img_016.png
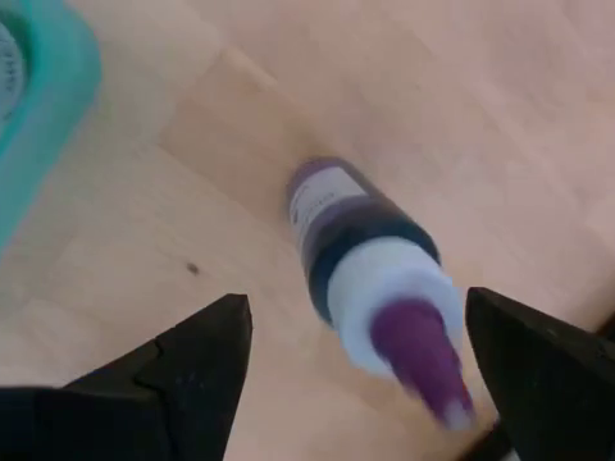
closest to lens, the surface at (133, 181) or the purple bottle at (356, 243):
the purple bottle at (356, 243)
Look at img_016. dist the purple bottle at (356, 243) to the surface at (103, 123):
11.1 centimetres
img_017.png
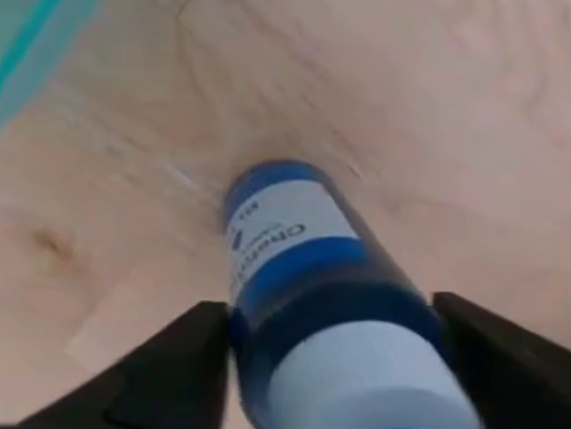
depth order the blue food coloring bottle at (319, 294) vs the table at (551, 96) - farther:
the table
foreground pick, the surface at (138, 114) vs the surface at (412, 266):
the surface at (138, 114)
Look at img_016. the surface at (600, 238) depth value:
20.4 centimetres
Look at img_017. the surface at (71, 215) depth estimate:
15.1 centimetres
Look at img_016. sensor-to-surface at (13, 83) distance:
10.9 centimetres
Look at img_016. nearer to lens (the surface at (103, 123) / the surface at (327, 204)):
the surface at (327, 204)
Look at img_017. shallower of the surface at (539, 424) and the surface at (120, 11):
the surface at (539, 424)
